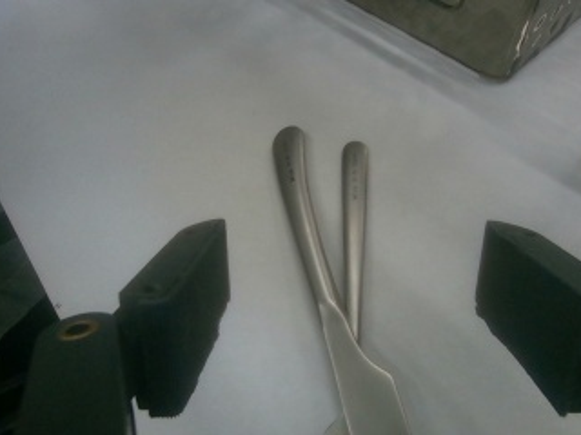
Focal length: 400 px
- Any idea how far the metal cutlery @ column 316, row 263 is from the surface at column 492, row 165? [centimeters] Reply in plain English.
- The distance separating the metal cutlery @ column 316, row 263 and the surface at column 492, row 165 is roughly 10.1 centimetres.
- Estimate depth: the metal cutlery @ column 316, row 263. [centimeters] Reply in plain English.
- The camera depth at the metal cutlery @ column 316, row 263 is 18.0 centimetres.
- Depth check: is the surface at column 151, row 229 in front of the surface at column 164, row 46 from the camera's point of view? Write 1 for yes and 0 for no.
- 1
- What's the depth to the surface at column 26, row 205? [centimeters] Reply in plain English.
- The surface at column 26, row 205 sits 23.3 centimetres from the camera.
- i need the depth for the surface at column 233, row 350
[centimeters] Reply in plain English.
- From where the picture was taken, the surface at column 233, row 350 is about 17.1 centimetres away.
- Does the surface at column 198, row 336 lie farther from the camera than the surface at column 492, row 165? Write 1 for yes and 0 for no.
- 0
